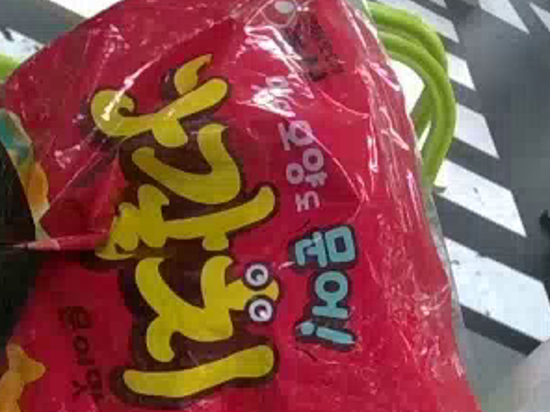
Q1. Give me the range from the camera to the point at (205,156). Tell me briefly.
A1. Estimated at 16.9 centimeters.

Q2. How long would a straight line from the point at (340,184) to the point at (517,294) be? Tell me briefly.
A2. Looks like 267.0 centimeters.

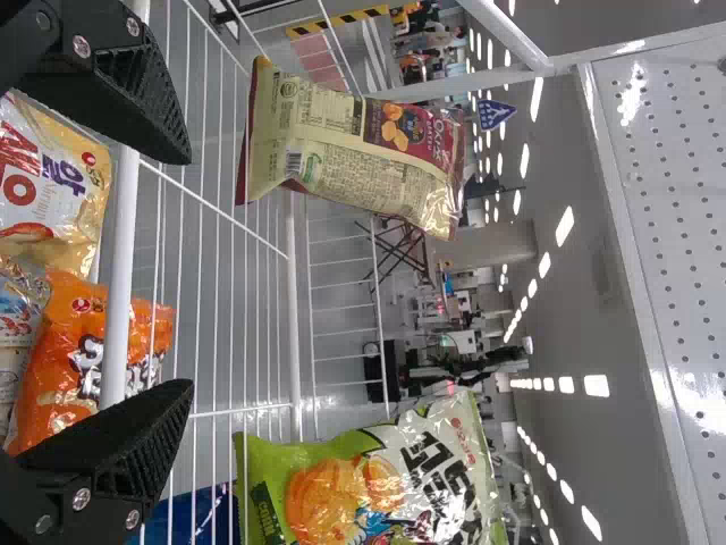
Q3. Give me the range from the camera to the point at (262,471). Tell me briefly.
A3. Estimated at 35.9 centimeters.

Q4. How long would a straight line from the point at (89,294) to the point at (309,522) be? Tell me briefly.
A4. Looks like 28.9 centimeters.

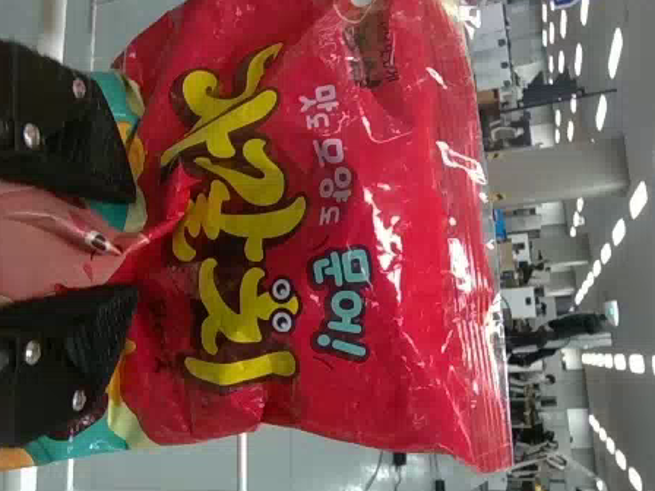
Q5. Give me the range from the camera to the point at (67,352). Tell me briefly.
A5. Estimated at 13.8 centimeters.

Q6. How long would a straight line from the point at (351,139) to the point at (110,139) be? Tell me briefly.
A6. Looks like 6.7 centimeters.

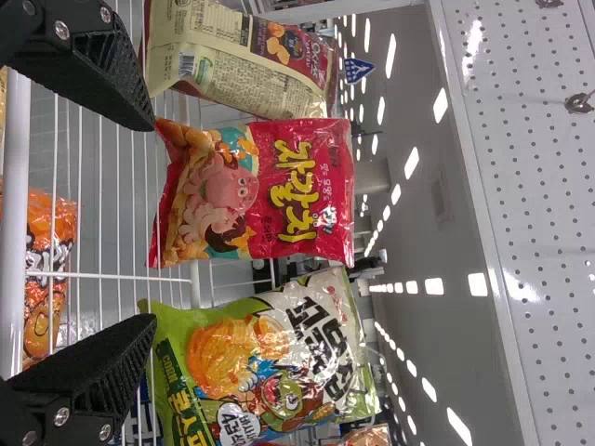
Q7. Give me the range from the camera to the point at (201,349). Tell me briefly.
A7. Estimated at 33.2 centimeters.

Q8. How long would a straight line from the point at (201,349) to the point at (248,132) be? Tell me briefly.
A8. Looks like 23.5 centimeters.

